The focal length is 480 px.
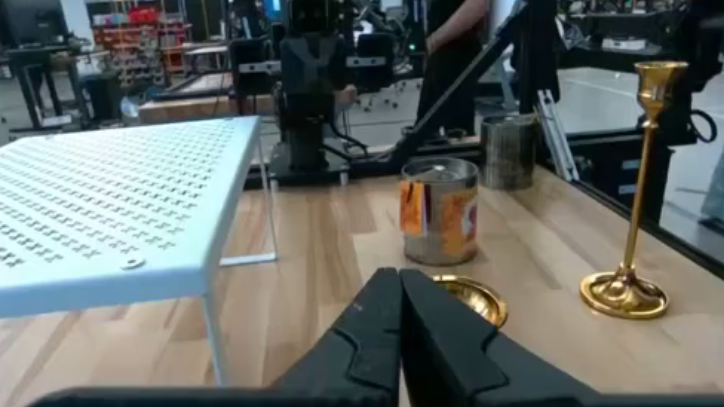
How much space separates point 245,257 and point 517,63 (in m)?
0.542

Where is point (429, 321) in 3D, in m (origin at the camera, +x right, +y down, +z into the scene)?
(0.011, 0.020, 0.079)

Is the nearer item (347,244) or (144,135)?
(144,135)

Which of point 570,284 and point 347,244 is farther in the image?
point 347,244

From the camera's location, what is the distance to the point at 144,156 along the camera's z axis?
14.92 inches

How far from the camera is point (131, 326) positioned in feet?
1.442

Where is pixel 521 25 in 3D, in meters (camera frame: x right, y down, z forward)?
(0.256, -0.285, 0.780)

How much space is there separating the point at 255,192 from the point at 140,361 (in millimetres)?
407

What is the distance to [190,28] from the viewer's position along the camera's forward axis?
3818mm

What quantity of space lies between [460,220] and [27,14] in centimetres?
440.6

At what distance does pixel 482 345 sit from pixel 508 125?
69.1 cm

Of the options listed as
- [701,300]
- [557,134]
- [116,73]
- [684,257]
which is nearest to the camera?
[701,300]

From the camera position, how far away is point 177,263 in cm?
19.8

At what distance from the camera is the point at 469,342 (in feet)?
0.233

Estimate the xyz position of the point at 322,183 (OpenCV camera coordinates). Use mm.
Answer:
(-65, -33, 794)

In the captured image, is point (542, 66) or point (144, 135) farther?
point (542, 66)

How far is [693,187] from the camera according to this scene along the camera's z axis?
9.205 ft

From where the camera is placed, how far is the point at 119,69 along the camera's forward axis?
3.779 meters

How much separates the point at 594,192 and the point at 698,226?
7.723ft

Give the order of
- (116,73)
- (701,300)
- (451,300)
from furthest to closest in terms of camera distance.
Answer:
(116,73), (701,300), (451,300)

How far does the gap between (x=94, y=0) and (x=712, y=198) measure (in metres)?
4.562

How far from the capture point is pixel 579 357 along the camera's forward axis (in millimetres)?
363

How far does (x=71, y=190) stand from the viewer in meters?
0.308
